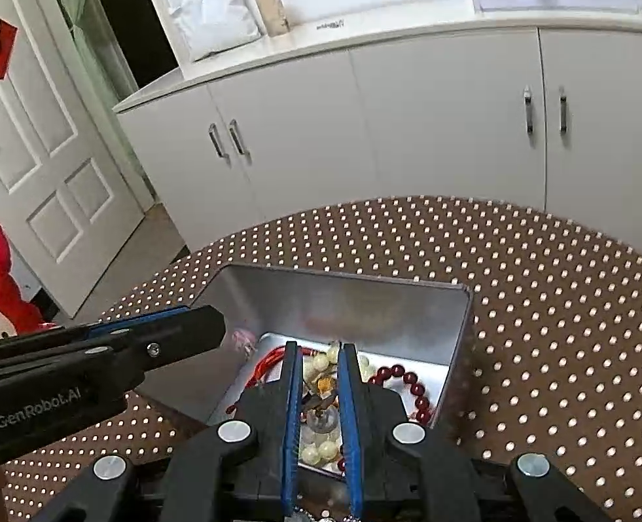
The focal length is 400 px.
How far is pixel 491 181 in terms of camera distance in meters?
0.801

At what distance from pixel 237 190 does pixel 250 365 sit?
902mm

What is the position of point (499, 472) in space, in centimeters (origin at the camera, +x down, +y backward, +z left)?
(4.4, -7.0, -3.7)

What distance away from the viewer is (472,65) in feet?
2.148

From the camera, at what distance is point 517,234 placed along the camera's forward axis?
268mm

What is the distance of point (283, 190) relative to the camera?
103.4cm

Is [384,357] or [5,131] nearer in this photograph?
[384,357]

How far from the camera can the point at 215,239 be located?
1287mm

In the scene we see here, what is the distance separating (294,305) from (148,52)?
7.316 feet

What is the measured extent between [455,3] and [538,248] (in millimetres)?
835

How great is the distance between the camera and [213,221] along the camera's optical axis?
122.3 centimetres

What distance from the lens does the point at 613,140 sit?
24.38 inches

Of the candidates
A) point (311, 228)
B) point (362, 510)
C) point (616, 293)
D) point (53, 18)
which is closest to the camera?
point (362, 510)

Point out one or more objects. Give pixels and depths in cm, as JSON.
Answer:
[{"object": "white panelled door", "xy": [11, 143], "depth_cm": 135.2}]

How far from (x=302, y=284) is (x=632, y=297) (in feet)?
0.671

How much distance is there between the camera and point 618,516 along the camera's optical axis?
116 mm

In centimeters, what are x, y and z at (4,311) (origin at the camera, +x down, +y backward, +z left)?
(12.0, -72.9, 73.4)

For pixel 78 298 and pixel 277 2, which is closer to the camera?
pixel 277 2
